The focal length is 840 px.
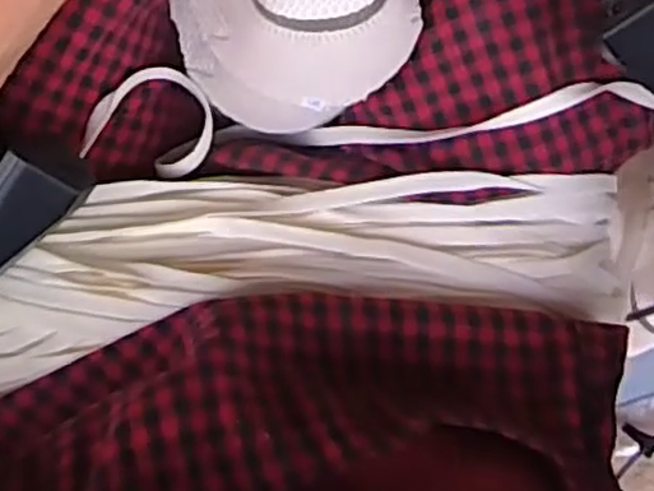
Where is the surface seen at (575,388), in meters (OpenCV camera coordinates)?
(0.093, 0.053, 0.324)

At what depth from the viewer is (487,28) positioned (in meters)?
0.346

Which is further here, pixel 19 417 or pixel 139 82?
pixel 139 82

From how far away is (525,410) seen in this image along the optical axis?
1.053ft

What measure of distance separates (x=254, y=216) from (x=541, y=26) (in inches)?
5.55

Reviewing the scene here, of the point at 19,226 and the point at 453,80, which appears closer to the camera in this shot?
the point at 19,226

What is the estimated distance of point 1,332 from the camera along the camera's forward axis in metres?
0.341

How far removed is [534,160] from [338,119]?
8.8 cm

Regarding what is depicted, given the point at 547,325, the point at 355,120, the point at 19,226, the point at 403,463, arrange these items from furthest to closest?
the point at 355,120 → the point at 547,325 → the point at 19,226 → the point at 403,463

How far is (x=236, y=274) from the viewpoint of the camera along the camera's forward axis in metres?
0.334

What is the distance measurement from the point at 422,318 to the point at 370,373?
31mm

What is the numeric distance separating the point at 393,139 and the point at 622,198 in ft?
1.194

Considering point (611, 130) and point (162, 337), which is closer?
point (162, 337)

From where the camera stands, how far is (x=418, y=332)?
0.328m

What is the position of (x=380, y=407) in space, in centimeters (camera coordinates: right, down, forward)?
(1.8, 5.6, 29.3)

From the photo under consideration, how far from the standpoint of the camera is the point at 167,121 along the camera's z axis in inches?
15.37

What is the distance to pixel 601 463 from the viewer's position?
1.030 feet

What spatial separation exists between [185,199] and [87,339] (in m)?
0.072

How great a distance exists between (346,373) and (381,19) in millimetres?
134

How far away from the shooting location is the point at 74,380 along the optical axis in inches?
12.72

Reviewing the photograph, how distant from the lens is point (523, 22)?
341 mm

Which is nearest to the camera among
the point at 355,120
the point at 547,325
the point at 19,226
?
the point at 19,226

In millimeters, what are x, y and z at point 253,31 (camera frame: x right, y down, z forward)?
(-29, -83, 318)
